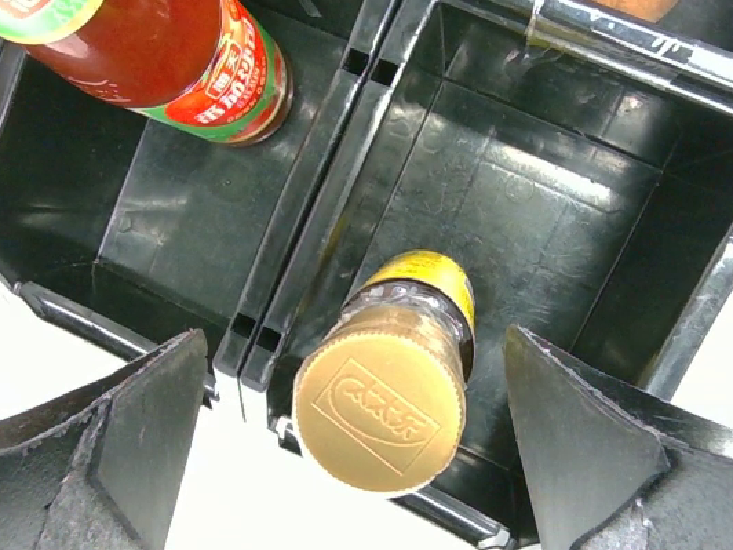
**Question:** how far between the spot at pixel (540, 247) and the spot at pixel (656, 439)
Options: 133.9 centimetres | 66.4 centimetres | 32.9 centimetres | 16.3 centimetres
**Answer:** 16.3 centimetres

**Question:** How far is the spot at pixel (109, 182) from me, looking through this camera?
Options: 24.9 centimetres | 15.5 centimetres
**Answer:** 24.9 centimetres

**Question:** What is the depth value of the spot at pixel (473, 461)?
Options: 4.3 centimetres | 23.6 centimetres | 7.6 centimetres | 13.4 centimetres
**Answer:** 23.6 centimetres

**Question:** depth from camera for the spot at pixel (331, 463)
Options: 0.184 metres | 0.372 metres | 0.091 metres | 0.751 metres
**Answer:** 0.091 metres

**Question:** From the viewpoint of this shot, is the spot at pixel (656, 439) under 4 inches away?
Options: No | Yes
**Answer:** Yes

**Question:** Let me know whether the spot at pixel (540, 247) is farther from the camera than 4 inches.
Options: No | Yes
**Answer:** Yes

